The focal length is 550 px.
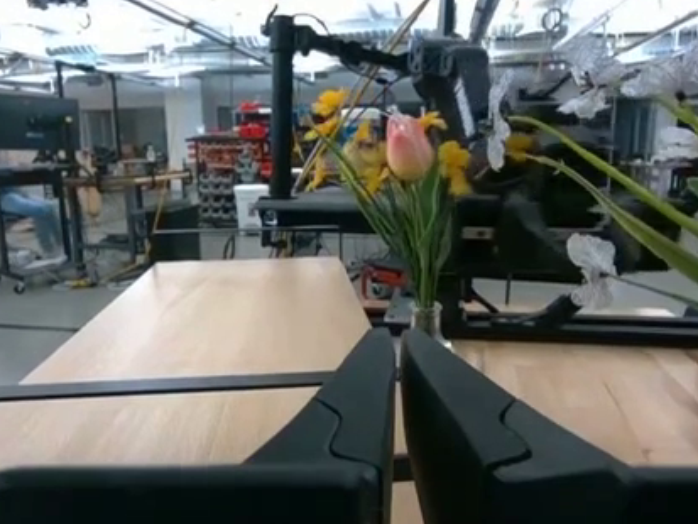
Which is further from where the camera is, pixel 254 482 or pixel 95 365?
pixel 95 365

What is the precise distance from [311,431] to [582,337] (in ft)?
2.529

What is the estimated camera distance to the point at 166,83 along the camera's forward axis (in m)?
4.609

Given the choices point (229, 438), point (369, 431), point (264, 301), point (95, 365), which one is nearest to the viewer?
point (369, 431)

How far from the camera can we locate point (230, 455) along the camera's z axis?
0.219m

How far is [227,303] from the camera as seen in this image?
43.0 cm

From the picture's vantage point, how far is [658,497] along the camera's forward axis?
0.115ft

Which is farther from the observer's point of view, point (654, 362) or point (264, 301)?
point (654, 362)

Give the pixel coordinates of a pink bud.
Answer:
[409,149]

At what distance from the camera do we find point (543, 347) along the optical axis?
0.737 meters

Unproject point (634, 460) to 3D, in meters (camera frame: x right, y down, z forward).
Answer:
(0.252, 0.175, 0.481)

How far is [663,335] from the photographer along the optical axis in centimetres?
74.7

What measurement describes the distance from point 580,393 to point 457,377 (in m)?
0.594

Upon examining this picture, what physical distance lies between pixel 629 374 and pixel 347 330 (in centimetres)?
46.0

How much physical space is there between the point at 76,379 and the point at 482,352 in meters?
0.548

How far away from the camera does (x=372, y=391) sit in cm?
7.7

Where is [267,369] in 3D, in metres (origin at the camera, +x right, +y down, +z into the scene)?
(-0.044, 0.058, 0.294)

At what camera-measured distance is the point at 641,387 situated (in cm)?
61.9
